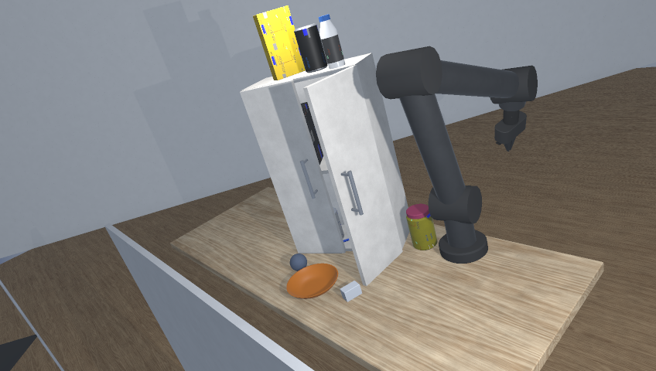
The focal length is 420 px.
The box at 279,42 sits 122.2cm from the camera.
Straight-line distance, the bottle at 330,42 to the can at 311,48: 7.1cm.
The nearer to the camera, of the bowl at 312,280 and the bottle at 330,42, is the bottle.
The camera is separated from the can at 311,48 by 116.4cm.
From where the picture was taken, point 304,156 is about 127.4cm away.
